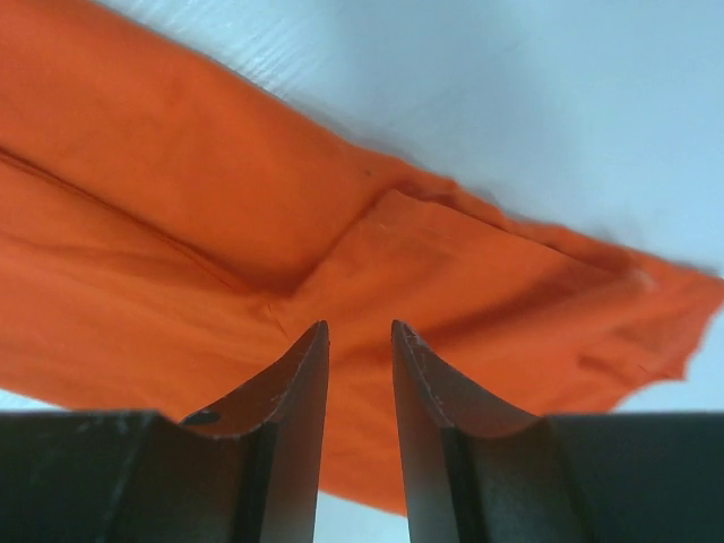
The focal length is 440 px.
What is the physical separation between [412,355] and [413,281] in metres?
0.095

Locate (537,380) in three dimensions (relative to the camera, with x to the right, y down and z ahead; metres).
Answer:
(0.096, 0.059, 0.234)

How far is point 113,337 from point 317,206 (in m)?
0.115

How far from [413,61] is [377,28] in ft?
0.057

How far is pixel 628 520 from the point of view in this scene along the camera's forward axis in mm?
27

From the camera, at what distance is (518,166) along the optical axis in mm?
185

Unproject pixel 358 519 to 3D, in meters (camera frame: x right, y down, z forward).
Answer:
(-0.002, 0.164, 0.283)

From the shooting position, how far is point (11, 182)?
0.165 meters

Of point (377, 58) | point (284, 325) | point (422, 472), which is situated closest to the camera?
point (422, 472)

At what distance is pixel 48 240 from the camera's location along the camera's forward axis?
0.176m

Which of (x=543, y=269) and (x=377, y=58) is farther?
(x=543, y=269)

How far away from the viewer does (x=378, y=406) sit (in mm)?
235

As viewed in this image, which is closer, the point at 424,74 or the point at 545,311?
the point at 424,74

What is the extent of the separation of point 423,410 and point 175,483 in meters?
0.047

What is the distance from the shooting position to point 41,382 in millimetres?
211

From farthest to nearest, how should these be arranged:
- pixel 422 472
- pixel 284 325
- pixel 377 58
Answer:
pixel 284 325
pixel 377 58
pixel 422 472

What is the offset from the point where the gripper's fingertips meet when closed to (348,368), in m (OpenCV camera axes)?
(-0.005, 0.031, 0.070)

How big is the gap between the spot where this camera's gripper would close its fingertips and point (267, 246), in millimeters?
62

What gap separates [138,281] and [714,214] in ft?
0.871

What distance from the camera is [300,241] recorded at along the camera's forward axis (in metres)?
0.188

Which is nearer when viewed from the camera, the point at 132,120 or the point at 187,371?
the point at 132,120

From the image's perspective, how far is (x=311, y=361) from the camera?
0.338 ft

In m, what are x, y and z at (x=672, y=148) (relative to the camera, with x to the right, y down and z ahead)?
(0.134, -0.052, 0.185)

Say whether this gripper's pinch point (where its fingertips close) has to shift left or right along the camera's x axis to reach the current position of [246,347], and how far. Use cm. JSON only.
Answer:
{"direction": "left", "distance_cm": 5.4}

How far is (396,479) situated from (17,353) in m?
0.213

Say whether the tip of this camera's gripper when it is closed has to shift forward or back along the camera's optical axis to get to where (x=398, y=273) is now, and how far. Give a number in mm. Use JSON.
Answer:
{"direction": "forward", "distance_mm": 47}

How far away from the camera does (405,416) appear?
9.9 centimetres
